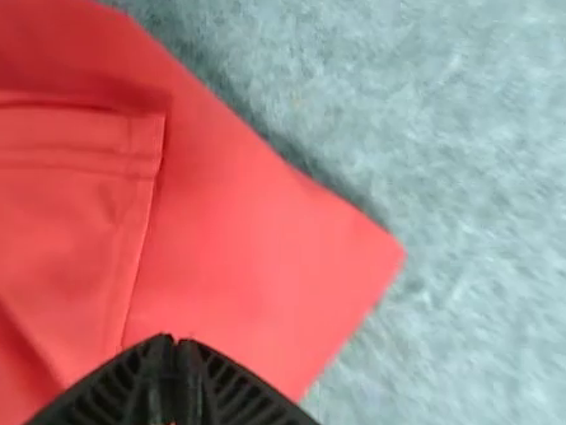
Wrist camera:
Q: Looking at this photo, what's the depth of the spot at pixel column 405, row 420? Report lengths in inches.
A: Depth: 8.3 in.
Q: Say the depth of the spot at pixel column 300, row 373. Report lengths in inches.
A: That's 8.0 in.
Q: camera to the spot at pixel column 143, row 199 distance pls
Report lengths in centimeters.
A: Roughly 19.7 cm from the viewpoint.
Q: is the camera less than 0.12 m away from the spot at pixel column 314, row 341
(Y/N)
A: N
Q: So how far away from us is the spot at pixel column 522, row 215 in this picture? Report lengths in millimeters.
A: 224 mm or so.
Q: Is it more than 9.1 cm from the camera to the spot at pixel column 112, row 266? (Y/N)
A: Y
